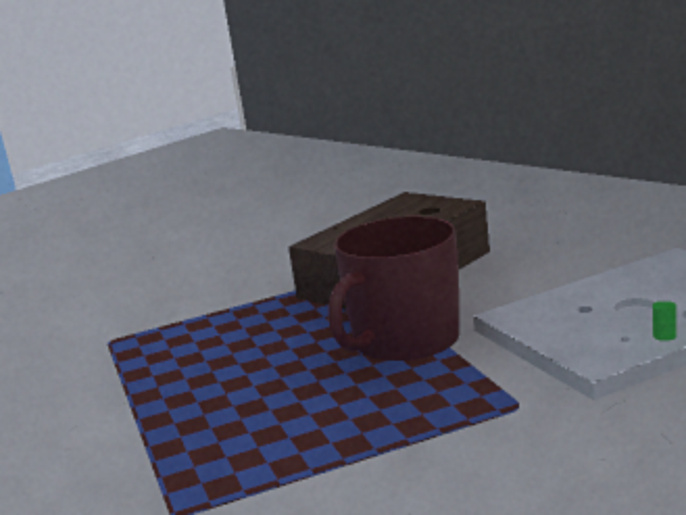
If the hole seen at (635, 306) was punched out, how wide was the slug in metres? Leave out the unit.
0.031
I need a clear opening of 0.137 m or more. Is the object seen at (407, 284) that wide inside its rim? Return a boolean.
false
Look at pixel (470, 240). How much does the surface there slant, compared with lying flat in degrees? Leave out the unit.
90
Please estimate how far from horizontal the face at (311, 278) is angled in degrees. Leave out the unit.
90
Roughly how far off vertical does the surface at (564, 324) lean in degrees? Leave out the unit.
90
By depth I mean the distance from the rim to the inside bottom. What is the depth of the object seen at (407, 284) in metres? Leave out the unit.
0.086
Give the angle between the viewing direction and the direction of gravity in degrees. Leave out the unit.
70
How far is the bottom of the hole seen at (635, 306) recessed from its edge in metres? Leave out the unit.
0.006
